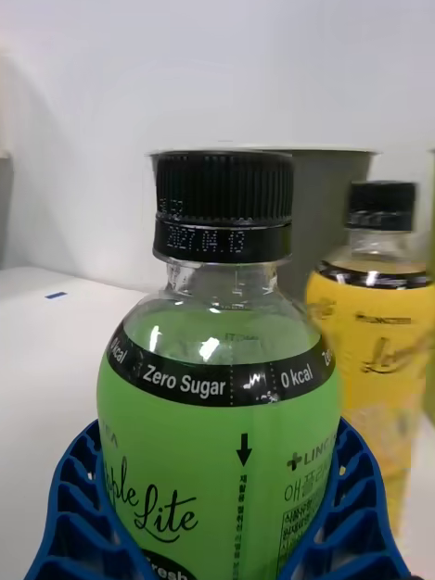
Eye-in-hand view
(1) Which is nearer to the camera, would you say: the spot at pixel (403,459) or the spot at pixel (281,7)?
Solution: The spot at pixel (403,459)
(2) Would you say the spot at pixel (333,315) is behind the spot at pixel (326,56), depth-wise, from the camera's view? Answer yes or no.
Solution: No
(3) Camera distance of the spot at pixel (343,79)? Roughly is fine. Spell it out.
Solution: Three hundred ninety-two millimetres
(4) I'd like to know which is nearer the camera: the spot at pixel (428,340) or the spot at pixel (308,3).
Solution: The spot at pixel (428,340)
(5) Estimate how far the spot at pixel (343,79) lies from the spot at pixel (308,3) in the physical scene. Roughly is fine. Spell it out.
Solution: Eighty-nine millimetres
